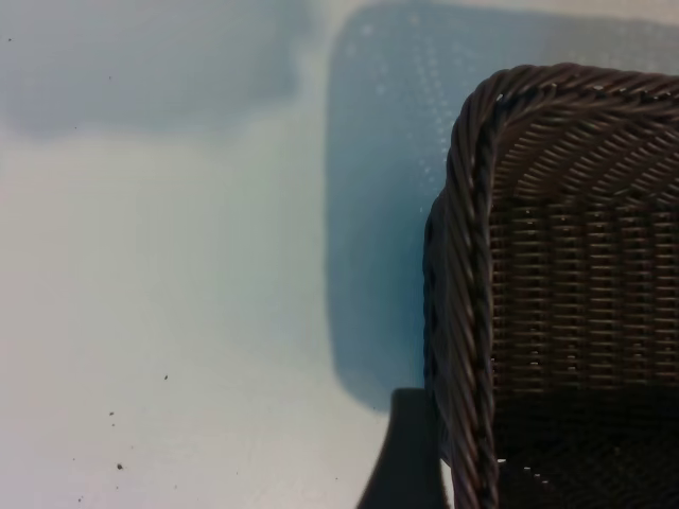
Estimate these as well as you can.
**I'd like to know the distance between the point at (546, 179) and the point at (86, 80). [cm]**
Around 25.7 cm

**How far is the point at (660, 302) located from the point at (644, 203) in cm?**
Around 6.1 cm

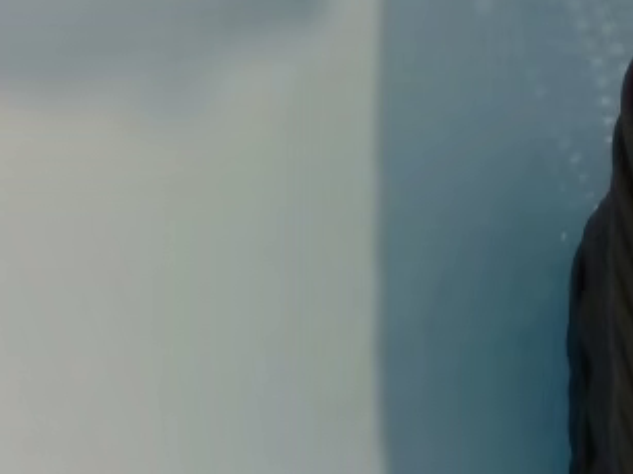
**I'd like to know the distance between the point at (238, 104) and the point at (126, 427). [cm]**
Around 9.8 cm

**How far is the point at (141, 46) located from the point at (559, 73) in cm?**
Around 12.3 cm

